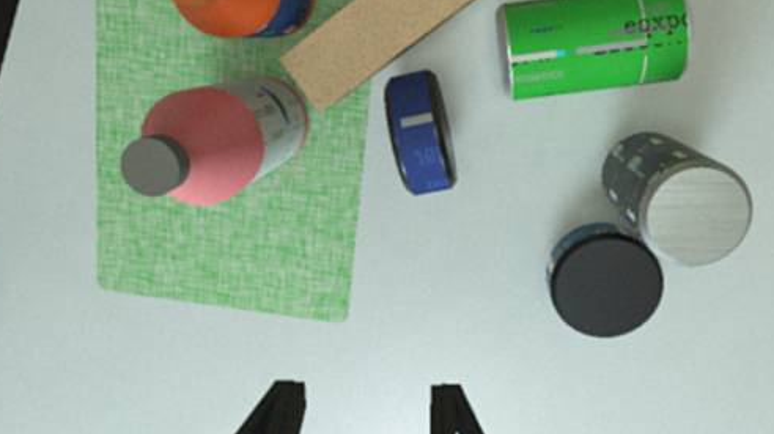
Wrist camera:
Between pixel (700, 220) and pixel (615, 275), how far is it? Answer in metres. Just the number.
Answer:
0.11
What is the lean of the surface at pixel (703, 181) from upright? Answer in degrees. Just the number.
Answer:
90
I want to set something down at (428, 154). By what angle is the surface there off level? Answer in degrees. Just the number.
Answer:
13
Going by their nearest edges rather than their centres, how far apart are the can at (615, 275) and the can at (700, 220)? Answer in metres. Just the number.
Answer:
0.01
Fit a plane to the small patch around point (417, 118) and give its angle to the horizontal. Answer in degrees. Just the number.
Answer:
21
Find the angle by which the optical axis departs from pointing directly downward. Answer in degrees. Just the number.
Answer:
17
